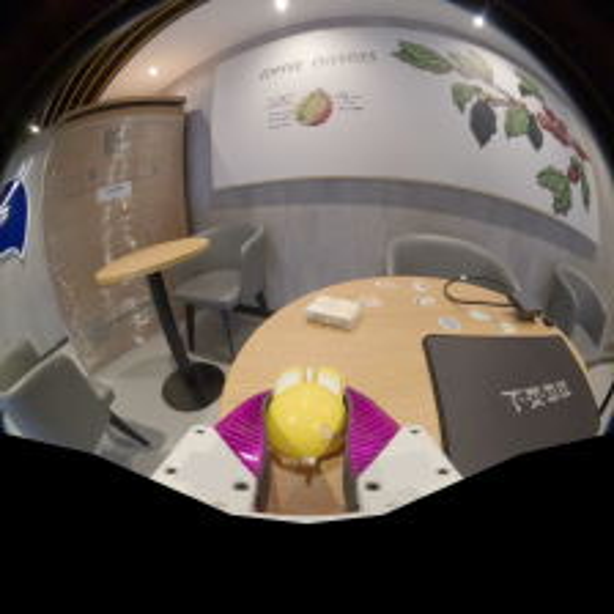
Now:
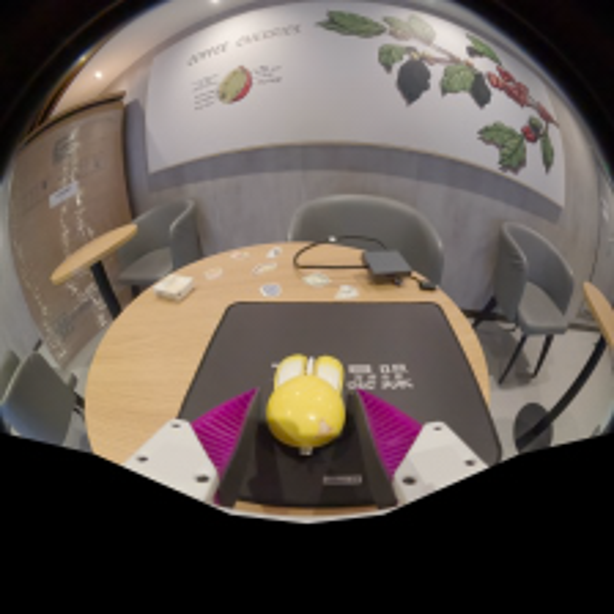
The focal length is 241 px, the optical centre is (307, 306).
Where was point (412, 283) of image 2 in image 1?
[539, 320]
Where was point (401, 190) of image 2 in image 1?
[474, 232]
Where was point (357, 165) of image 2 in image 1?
[435, 205]
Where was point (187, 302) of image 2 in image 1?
[361, 332]
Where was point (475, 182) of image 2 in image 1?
[534, 225]
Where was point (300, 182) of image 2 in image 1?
[379, 217]
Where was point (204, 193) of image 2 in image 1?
[275, 218]
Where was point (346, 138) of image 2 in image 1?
[426, 176]
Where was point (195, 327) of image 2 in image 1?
[398, 361]
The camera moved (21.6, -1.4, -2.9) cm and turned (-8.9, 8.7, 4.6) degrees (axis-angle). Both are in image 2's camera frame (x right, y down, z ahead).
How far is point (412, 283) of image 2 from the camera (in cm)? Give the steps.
Match in image 1: (539, 320)
Lens distortion: too large to triangulate
Depth ≈ 37.0 cm
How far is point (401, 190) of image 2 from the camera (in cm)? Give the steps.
Match in image 1: (474, 232)
Lens distortion: too large to triangulate
Depth ≈ 114.2 cm
